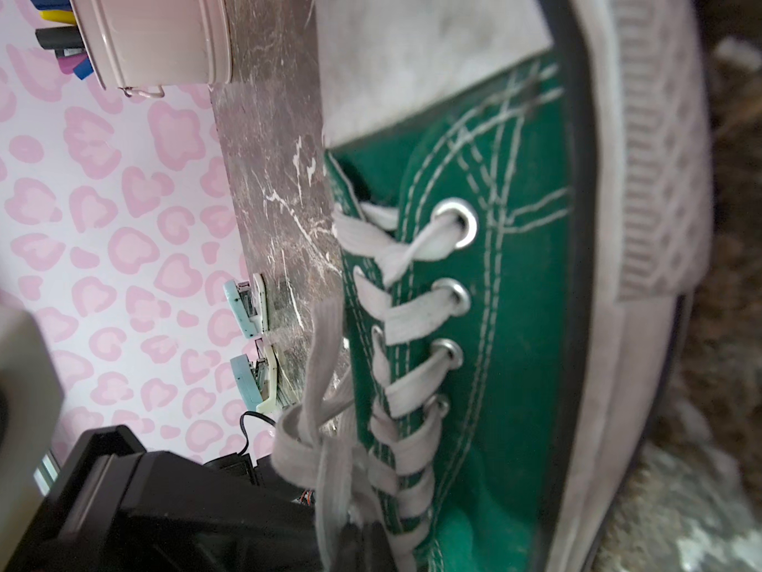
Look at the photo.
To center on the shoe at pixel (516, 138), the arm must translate right.
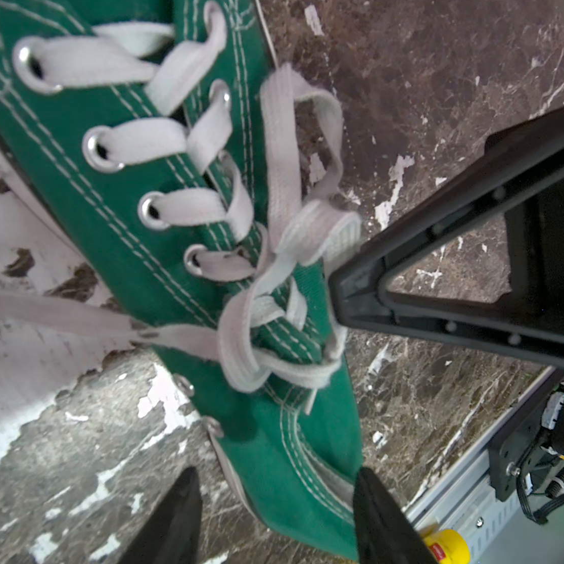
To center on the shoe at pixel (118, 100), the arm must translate left.
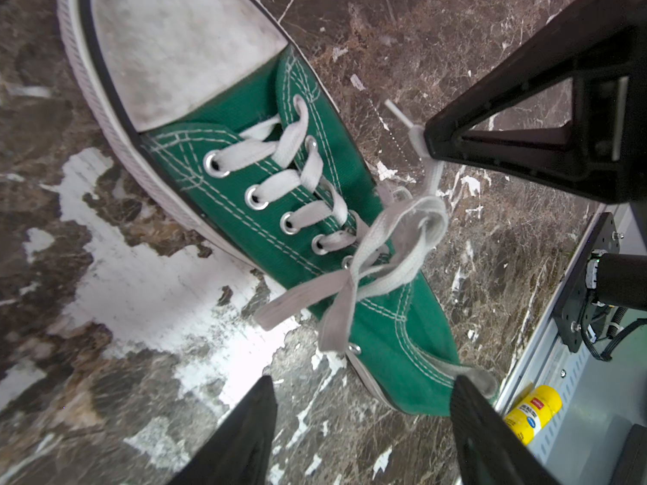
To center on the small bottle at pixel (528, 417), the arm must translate right.
